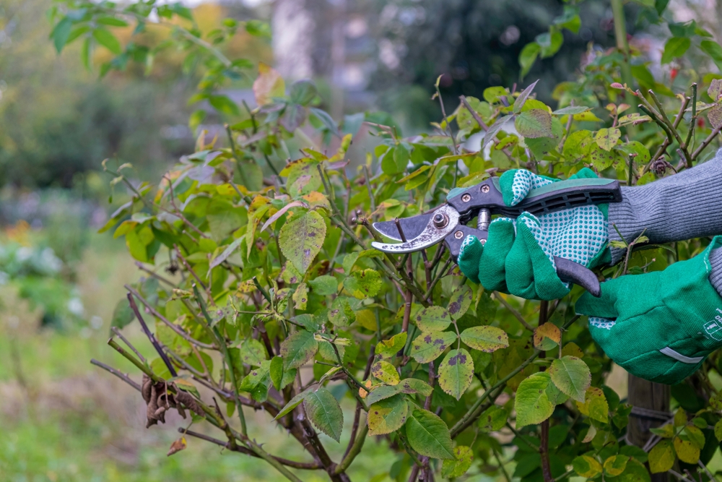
Input: Tell me the distance from the viewpoint to the thorny stem at (226,358).
A: 1358 mm
B: 771 mm
C: 437 mm
Output: B
Input: What's the distance from my viewpoint to the curved metal blade at (425,235)?
A: 491 mm
B: 1027 mm
C: 710 mm
D: 1485 mm
Output: C
Input: From where this photo was taken, how far away is the black shear handle at (562,264)?
A: 409 mm
B: 148 mm
C: 681 mm
D: 246 mm
Output: C
Input: Which lies at the greater depth: the green gardening glove at (535,242) or the bare twig at (151,336)?
A: the bare twig
B: the green gardening glove
Output: A
Input: Camera-to-spot at (397,251) range?
A: 432 mm
B: 697 mm
Output: B
Input: What's the z-distance of the pruning shears from the camera?
A: 337 mm
B: 491 mm
C: 716 mm
Output: C
Input: At what distance from the camera does the spot at (541,273) appear?
A: 146 mm
B: 659 mm
C: 241 mm
D: 399 mm
Output: B
Input: Less than 1000 mm from the camera: is that where the spot at (515,230) is?
A: No
B: Yes
Output: B
